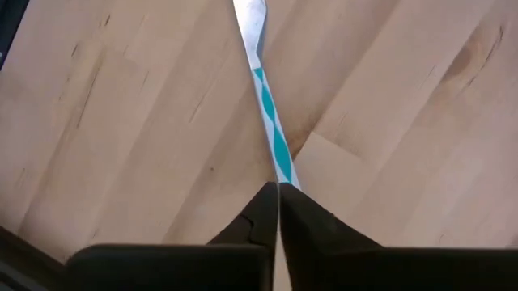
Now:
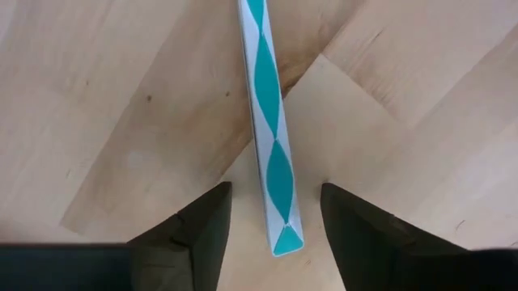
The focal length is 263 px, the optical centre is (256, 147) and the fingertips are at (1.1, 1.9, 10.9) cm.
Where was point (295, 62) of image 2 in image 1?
[297, 138]
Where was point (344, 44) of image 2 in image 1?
[327, 120]
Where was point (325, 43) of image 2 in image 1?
[313, 124]
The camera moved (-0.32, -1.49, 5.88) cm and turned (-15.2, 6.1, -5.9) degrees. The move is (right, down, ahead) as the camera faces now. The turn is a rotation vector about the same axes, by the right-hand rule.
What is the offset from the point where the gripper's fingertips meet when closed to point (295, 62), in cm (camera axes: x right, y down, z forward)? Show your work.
Match in image 1: (297, 138)
Lens distortion: small
Without the rotation = (297, 138) rotated by (15.2, -6.1, 5.9) degrees = (274, 69)
Parallax in x = 274 - 295 = -21 px
Pixels from centre = 274 - 256 = 18 px
Depth = (focal length × move right - pixels from centre × move ahead) / parallax = (263 × (-0.32) - 18 × 5.88) / (-21) = (-84.16 - 105.84) / (-21) = -190 / (-21) = 9.0 cm
Right of the camera = (x - centre x) × depth / focal length = (295 - 256) × 9.0 / 263 = 1.3 cm
Down from the camera = (y - centre y) × depth / focal length = (62 - 147) × 9.0 / 263 = -2.9 cm
From the fingertips = (right, down, depth) - fingertips = (1.3, -2.9, 9.0) - (1.1, 1.9, 10.9) = (0.2, -4.8, -1.9) cm
Between the fingers? no
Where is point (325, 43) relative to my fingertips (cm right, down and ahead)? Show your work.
Match in image 1: (313, 124)
Lens distortion: small
Without the rotation = (313, 124) rotated by (15.2, -6.1, 5.9) degrees = (292, 56)
Parallax in x = 292 - 325 = -33 px
Pixels from centre = 292 - 256 = 36 px
Depth = (focal length × move right - pixels from centre × move ahead) / parallax = (263 × (-0.32) - 36 × 5.88) / (-33) = (-84.16 - 211.68) / (-33) = -295.84 / (-33) = 9.0 cm
Right of the camera = (x - centre x) × depth / focal length = (325 - 256) × 9.0 / 263 = 2.4 cm
Down from the camera = (y - centre y) × depth / focal length = (43 - 147) × 9.0 / 263 = -3.6 cm
From the fingertips = (right, down, depth) - fingertips = (2.4, -3.6, 9.0) - (1.1, 1.9, 10.9) = (1.3, -5.5, -1.9) cm
Between the fingers? no
